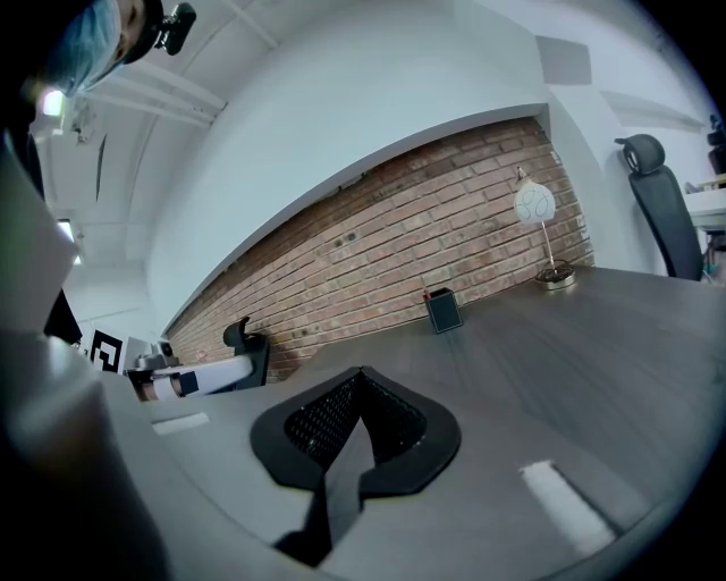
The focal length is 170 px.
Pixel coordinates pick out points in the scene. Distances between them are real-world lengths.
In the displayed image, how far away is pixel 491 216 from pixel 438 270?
314 mm

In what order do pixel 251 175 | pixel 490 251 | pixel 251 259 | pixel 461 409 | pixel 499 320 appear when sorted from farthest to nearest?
1. pixel 251 259
2. pixel 251 175
3. pixel 490 251
4. pixel 499 320
5. pixel 461 409

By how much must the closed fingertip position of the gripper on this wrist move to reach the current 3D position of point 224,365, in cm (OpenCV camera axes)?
(-13.1, 2.8, 2.3)

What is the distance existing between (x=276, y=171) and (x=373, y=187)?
0.474 metres

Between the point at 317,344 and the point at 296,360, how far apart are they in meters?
0.222

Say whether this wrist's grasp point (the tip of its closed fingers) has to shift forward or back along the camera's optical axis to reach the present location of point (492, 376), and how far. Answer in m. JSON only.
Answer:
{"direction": "forward", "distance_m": 0.142}

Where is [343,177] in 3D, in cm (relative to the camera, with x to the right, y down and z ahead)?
(-8.9, -43.5, 63.3)

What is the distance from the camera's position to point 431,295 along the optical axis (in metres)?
0.548

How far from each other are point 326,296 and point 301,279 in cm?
17.0

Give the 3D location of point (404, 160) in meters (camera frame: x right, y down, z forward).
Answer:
(0.170, -0.527, 0.630)

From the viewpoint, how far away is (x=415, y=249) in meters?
0.675

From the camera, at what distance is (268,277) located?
94.0 cm

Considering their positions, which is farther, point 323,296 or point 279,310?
point 279,310

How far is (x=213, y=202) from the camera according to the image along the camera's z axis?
2.821 ft

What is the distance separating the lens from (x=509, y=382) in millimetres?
211

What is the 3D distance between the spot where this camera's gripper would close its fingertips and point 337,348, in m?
0.688

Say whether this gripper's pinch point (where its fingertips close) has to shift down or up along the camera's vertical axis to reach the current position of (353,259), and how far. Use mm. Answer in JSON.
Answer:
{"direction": "up", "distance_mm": 163}

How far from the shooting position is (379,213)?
2.295 feet

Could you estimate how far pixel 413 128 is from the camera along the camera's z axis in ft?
1.566

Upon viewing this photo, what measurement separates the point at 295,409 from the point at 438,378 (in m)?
0.349

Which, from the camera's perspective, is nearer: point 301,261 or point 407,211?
point 407,211

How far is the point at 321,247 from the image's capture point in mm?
804

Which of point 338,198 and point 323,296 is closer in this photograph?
point 338,198

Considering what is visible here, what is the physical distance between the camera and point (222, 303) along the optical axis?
1160 millimetres

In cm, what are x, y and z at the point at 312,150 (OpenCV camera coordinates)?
(-22.3, -57.0, 60.6)

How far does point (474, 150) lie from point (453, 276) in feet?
1.803

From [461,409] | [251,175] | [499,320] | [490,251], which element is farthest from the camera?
[251,175]
